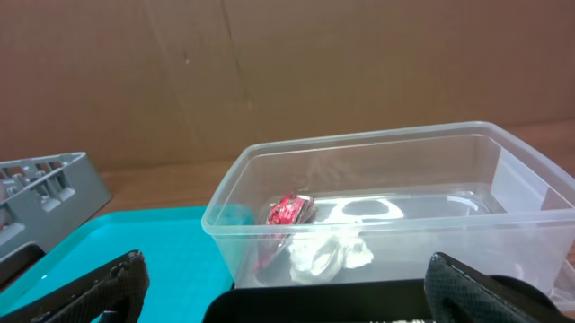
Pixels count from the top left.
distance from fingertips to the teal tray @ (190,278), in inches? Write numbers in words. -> twelve inches
